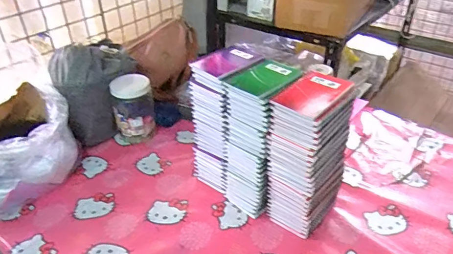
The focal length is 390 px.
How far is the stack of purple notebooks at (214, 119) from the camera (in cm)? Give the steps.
Edges: (238, 47), (198, 180)
Real span ≈ 30.1 cm
Span in the image = sqrt((238 - 198)^2 + (180 - 47)^2) = 139 px
Distance from the camera = focal length * real span / span in the image = 390 * 30.1 / 139 = 84.5 cm
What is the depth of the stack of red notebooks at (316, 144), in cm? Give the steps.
Edges: (317, 72), (290, 232)
Real span ≈ 30.1 cm
Span in the image = sqrt((317 - 290)^2 + (232 - 72)^2) = 162 px
Distance from the camera = focal length * real span / span in the image = 390 * 30.1 / 162 = 72.5 cm
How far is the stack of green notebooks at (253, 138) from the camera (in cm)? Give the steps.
Edges: (273, 60), (232, 203)
Real span ≈ 29.7 cm
Span in the image = sqrt((273 - 232)^2 + (203 - 60)^2) = 149 px
Distance from the camera = focal length * real span / span in the image = 390 * 29.7 / 149 = 77.7 cm
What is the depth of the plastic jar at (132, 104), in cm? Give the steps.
Edges: (126, 74), (138, 142)
Real span ≈ 18.2 cm
Span in the image = sqrt((138 - 126)^2 + (142 - 74)^2) = 69 px
Distance from the camera = focal length * real span / span in the image = 390 * 18.2 / 69 = 102.9 cm
